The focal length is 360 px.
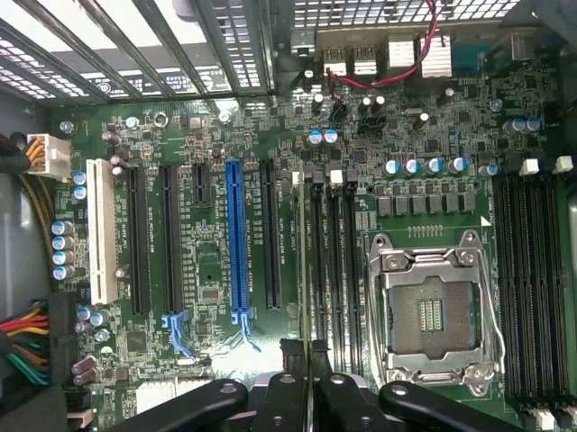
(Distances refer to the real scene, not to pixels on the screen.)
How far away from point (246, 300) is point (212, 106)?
0.122 m

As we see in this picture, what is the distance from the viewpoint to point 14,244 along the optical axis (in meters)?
0.198

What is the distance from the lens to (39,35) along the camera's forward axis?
0.482 ft

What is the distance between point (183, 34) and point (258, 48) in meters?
0.034

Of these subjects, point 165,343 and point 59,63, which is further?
point 165,343

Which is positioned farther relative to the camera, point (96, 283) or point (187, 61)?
point (96, 283)

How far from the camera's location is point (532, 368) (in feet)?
0.706

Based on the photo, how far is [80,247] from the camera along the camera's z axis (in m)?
0.221

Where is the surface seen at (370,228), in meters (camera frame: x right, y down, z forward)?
(0.051, 0.005, 0.220)

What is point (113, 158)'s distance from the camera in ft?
0.692

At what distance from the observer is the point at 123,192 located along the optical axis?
0.727ft

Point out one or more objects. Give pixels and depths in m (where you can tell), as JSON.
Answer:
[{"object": "ram", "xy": [303, 271]}, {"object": "empty processor socket", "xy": [432, 311], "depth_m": 0.216}]

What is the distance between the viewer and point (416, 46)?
7.72 inches

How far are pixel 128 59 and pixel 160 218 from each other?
0.091 meters

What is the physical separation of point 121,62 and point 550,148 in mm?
255

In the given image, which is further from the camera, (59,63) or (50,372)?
(50,372)

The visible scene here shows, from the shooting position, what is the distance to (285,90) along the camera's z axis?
223 mm

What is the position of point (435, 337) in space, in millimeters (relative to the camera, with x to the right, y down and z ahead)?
(90, 72, 216)
